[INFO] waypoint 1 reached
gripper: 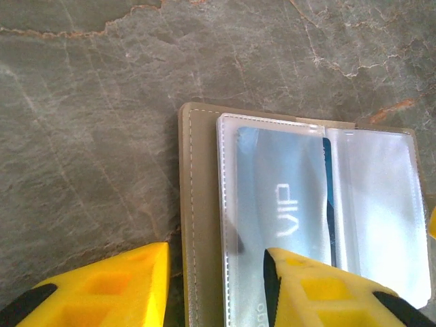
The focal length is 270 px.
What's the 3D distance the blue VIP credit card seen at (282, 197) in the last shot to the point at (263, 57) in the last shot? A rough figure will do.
approx 7 cm
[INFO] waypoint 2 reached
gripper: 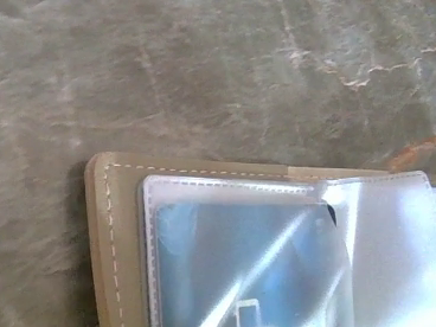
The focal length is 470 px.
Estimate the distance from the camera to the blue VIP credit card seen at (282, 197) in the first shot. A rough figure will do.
That's 11 cm.
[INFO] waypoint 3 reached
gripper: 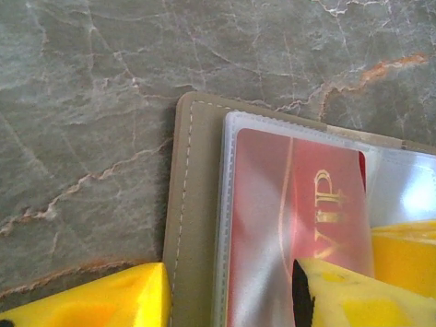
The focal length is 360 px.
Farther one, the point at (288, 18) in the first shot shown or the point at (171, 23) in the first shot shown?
The more distant is the point at (288, 18) in the first shot shown.
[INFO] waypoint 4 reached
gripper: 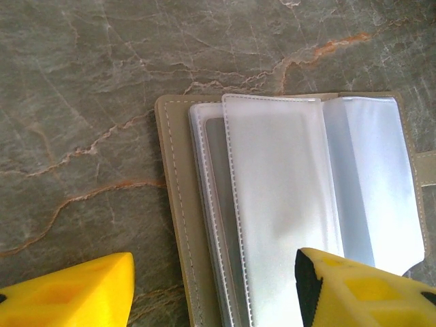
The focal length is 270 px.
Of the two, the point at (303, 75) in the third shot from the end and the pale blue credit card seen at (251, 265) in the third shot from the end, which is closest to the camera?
Closer: the pale blue credit card seen at (251, 265) in the third shot from the end
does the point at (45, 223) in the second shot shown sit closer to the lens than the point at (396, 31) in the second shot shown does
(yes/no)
Yes.
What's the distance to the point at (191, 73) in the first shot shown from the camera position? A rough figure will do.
It's 11 cm away.
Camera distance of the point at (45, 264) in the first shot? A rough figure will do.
Estimated at 8 cm.
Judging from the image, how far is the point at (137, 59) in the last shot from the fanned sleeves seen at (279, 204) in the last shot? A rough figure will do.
I'd say 8 cm.
